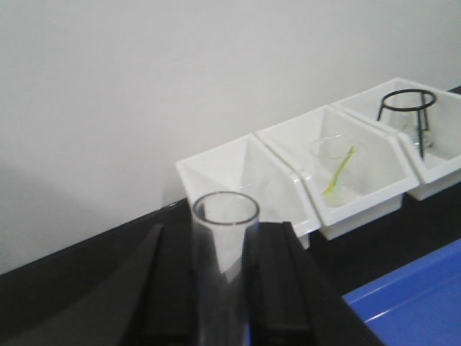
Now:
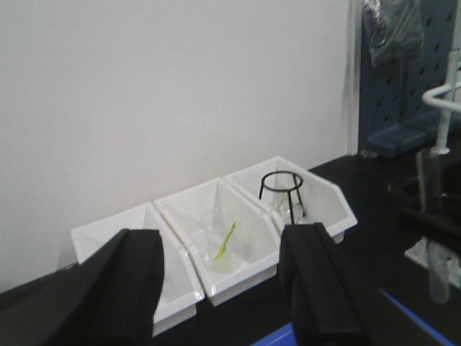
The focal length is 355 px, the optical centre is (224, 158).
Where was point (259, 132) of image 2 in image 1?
[370, 54]
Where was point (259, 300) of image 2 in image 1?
[384, 233]
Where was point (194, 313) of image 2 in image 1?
[307, 245]
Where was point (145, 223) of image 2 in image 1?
[248, 154]
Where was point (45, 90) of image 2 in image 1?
[139, 14]
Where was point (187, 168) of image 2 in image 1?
[287, 98]
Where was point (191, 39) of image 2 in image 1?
out of view
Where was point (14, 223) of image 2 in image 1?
[121, 157]
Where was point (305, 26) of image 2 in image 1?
out of view
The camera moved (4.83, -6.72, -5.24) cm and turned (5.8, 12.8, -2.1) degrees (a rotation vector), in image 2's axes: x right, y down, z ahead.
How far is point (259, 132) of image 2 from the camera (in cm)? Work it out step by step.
Match in image 1: (370, 54)
Lens distortion: small
Without the rotation = (370, 54) rotated by (-5.8, -12.8, 2.1) degrees = (284, 101)
Parallax in y = 101 - 132 = -31 px
Pixels from centre = 101 - 158 = -57 px
Depth = (focal length · move down - pixels from centre · move ahead) / parallax = (355 · (-6.72) - (-57) · (-5.24)) / (-31) = (-2385.6 - 298.68) / (-31) = -2684.28 / (-31) = 86.6 cm
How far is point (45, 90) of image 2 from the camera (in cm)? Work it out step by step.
Match in image 1: (139, 14)
Lens distortion: small
Without the rotation = (139, 14) rotated by (-5.8, -12.8, 2.1) degrees = (59, 40)
Parallax in y = 40 - 90 = -50 px
Pixels from centre = 40 - 158 = -118 px
Depth = (focal length · move down - pixels from centre · move ahead) / parallax = (355 · (-6.72) - (-118) · (-5.24)) / (-50) = (-2385.6 - 618.32) / (-50) = -3003.92 / (-50) = 60.1 cm
